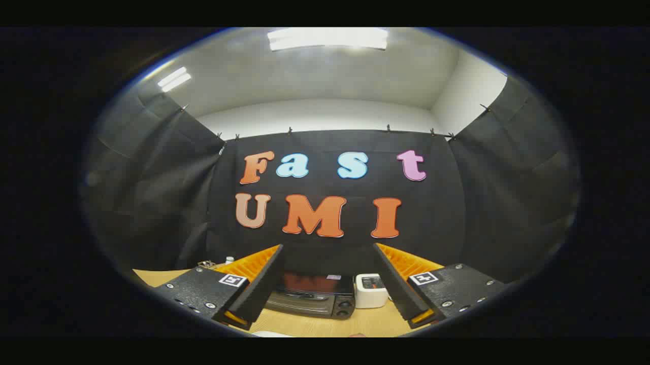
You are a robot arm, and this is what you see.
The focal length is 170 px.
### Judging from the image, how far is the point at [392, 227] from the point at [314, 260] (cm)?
49.1cm.

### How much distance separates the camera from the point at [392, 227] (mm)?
871mm.

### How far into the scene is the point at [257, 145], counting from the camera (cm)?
115.4cm.

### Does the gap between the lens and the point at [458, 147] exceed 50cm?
Yep.

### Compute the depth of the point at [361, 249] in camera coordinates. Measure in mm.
859mm.

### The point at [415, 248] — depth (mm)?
807mm.

